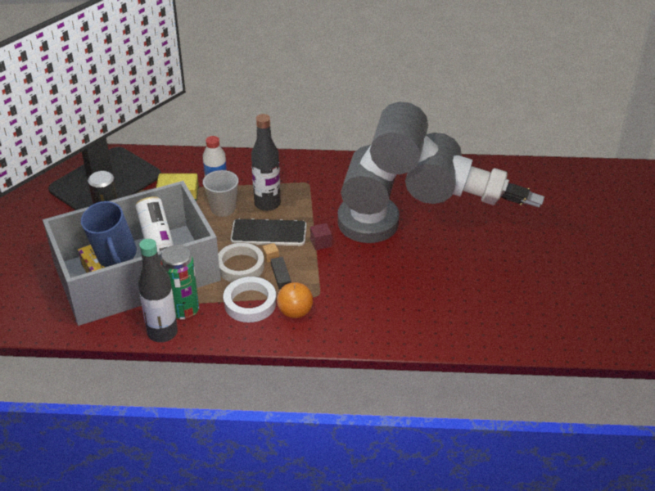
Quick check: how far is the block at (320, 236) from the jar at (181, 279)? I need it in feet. 1.1 feet
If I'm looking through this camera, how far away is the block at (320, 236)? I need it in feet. 6.7 feet
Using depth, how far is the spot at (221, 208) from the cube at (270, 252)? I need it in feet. 0.6 feet
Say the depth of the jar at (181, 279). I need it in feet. 6.0 feet
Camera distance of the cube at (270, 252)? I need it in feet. 6.6 feet
